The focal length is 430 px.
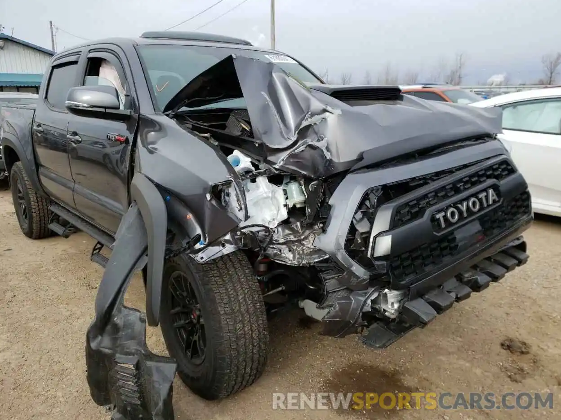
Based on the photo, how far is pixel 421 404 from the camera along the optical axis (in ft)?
7.51

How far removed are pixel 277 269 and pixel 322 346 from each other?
0.83 metres

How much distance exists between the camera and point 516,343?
9.17 feet

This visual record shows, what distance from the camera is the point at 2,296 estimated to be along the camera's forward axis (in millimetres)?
3499

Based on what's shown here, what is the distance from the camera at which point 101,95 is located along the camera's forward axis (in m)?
2.46

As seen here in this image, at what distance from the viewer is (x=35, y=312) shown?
3.25m

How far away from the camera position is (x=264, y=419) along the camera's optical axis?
86.8 inches

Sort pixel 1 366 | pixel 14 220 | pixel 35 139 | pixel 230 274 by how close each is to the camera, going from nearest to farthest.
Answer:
pixel 230 274 < pixel 1 366 < pixel 35 139 < pixel 14 220

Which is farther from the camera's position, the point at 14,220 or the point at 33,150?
the point at 14,220

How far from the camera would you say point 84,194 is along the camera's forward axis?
3.27m

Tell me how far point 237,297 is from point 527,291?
264cm

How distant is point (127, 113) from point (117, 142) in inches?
8.4

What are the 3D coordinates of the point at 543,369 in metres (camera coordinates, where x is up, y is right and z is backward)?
(-0.95, 1.56, -2.54)

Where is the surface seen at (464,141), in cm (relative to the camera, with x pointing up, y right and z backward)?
(40, 106, -247)

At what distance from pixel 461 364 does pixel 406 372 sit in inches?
13.9

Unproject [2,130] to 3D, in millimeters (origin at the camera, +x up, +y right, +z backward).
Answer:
(910, -3185, -4903)

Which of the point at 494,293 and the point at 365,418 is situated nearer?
the point at 365,418

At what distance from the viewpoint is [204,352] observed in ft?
7.33

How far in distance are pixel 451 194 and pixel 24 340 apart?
285 centimetres

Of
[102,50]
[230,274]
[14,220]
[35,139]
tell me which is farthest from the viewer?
[14,220]

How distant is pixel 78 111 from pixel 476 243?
8.30 feet

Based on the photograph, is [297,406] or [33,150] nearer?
[297,406]

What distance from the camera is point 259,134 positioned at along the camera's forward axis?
2016 mm
